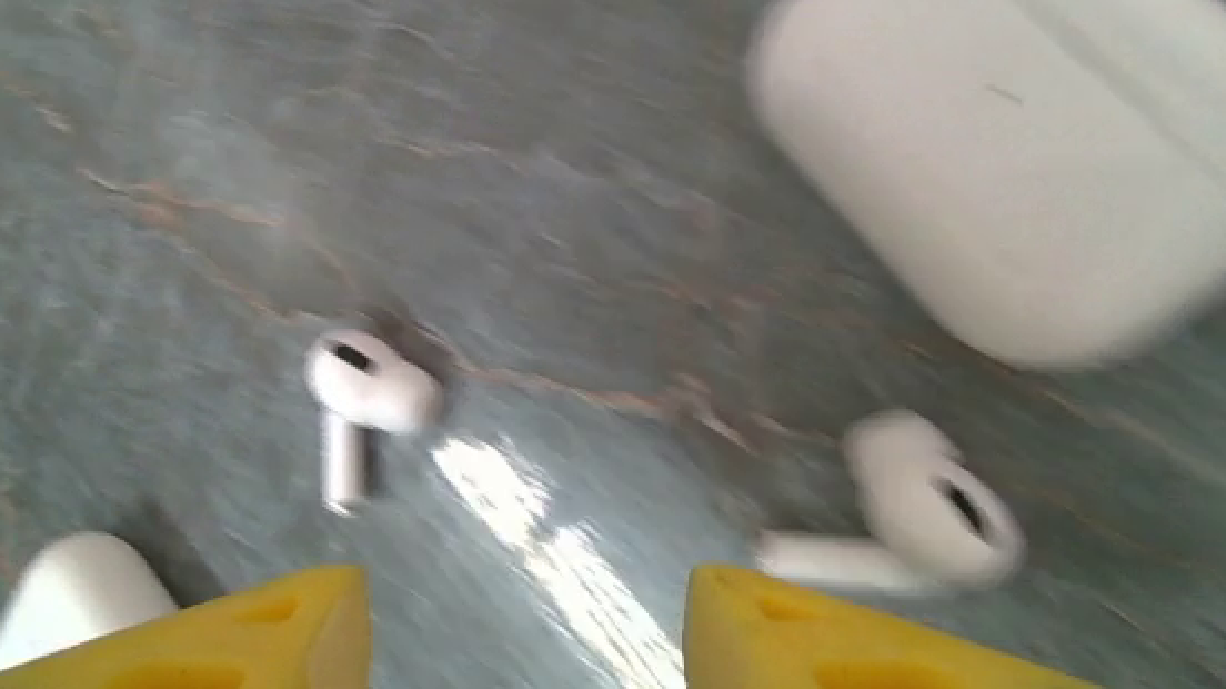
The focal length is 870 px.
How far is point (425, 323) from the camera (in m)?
0.157
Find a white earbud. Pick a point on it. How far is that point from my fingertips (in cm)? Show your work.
Where the fingertips would meet: at (527, 603), depth: about 9.3 cm
White earbud: at (947, 534), depth: about 10.6 cm
Ahead = object depth - fingertip depth = 10.6 - 9.3 = 1.3 cm
Right of the fingertips: about 5.1 cm
Down from the fingertips: about -0.4 cm
Distance = sqrt(ahead^2 + right^2 + down^2) = sqrt(1.3^2 + 5.1^2 + (-0.4)^2) = 5.3 cm
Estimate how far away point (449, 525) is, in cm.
15.3
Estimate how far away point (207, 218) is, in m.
0.183
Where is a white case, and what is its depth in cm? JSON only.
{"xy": [991, 72], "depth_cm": 9.9}
